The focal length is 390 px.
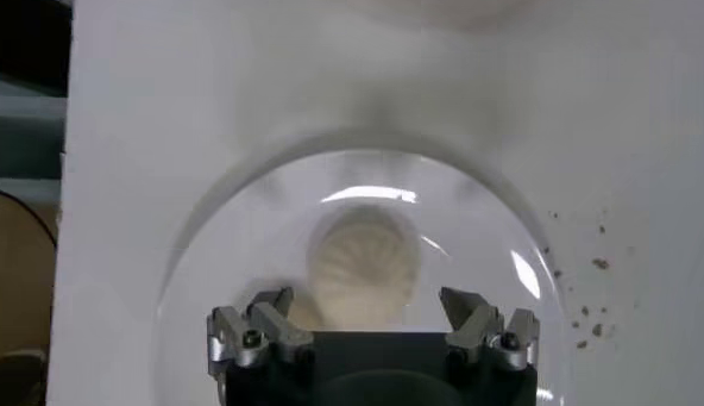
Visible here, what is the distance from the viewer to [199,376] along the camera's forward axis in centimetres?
29.5

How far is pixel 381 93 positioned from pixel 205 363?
0.837 feet

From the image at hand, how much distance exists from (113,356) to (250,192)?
0.562 ft

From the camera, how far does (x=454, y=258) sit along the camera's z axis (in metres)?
0.316

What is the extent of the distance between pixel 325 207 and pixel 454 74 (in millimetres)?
156

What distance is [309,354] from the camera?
15.0 centimetres

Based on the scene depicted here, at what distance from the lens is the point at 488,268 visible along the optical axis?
1.034 feet

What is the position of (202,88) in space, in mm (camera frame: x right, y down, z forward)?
(-121, -92, 314)

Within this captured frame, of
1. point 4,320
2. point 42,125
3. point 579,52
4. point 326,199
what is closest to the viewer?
point 326,199

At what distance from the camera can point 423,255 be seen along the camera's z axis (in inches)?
12.42

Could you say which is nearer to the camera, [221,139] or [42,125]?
[221,139]

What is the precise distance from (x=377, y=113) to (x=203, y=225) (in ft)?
0.534

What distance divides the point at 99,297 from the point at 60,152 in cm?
65.9

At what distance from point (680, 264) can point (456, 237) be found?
0.672 feet

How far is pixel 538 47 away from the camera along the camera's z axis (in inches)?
13.06

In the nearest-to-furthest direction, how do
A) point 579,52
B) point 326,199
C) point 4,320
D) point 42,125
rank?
point 326,199 → point 579,52 → point 42,125 → point 4,320

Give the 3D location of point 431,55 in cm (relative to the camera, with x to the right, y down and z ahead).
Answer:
(6.6, -12.3, 32.5)

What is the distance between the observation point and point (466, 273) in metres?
0.317

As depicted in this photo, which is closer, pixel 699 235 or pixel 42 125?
pixel 699 235

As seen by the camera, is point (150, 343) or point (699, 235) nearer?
point (150, 343)

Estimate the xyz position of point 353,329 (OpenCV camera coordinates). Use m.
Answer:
(0.001, 0.100, 0.310)

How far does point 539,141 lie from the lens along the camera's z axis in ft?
1.090

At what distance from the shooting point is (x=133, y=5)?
1.025 feet
